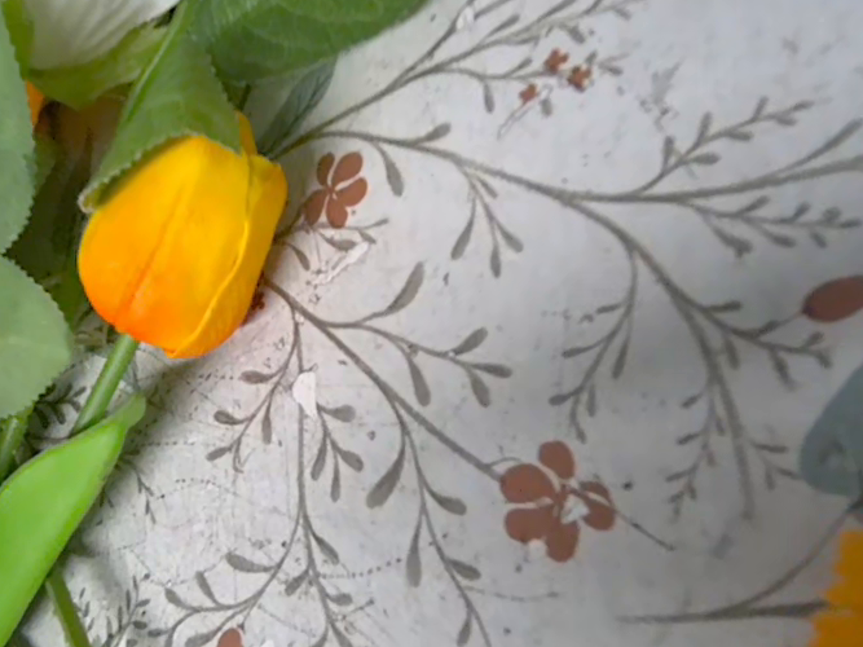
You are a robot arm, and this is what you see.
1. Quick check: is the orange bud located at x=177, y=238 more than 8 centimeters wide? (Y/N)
N
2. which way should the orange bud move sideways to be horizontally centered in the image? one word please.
right
